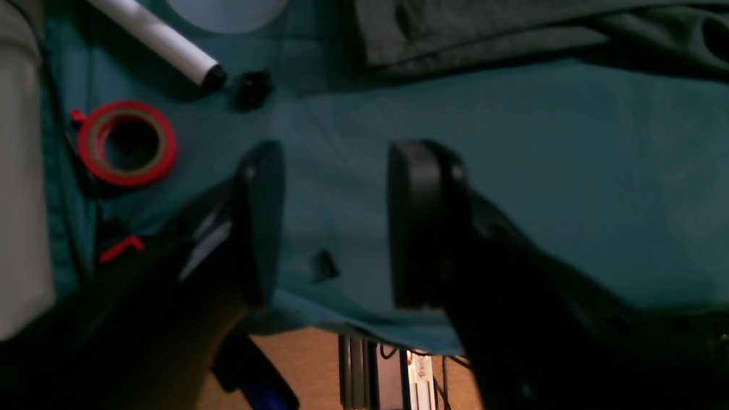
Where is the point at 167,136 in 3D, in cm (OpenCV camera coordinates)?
(-10.9, -3.8, 21.3)

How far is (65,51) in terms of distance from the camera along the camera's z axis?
0.721 ft

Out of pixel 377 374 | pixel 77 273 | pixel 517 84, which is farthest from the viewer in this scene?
pixel 377 374

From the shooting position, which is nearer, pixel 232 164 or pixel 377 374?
pixel 232 164

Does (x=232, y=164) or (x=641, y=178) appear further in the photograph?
(x=641, y=178)

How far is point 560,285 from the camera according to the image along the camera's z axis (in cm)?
6.6

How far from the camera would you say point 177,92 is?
0.753 ft

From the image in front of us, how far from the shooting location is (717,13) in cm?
29.1

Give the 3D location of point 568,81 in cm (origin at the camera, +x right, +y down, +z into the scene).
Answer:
(13.8, -8.3, 26.9)

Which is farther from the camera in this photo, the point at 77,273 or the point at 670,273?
the point at 670,273

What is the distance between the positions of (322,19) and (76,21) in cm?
14.6

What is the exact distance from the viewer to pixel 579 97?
27.0cm

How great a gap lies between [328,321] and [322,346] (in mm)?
815

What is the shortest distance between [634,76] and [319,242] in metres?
0.24

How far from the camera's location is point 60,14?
8.71 inches

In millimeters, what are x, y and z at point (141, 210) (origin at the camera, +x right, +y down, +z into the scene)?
(-128, 3, 220)

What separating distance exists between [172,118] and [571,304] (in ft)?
0.76

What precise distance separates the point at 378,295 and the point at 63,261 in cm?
17.8

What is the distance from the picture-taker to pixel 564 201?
26.2 centimetres

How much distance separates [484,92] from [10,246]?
29.8cm

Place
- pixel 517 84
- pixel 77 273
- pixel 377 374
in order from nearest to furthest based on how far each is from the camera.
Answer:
pixel 77 273 → pixel 517 84 → pixel 377 374

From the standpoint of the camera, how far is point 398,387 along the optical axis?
93.7cm

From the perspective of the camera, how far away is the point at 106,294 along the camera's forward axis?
0.203ft
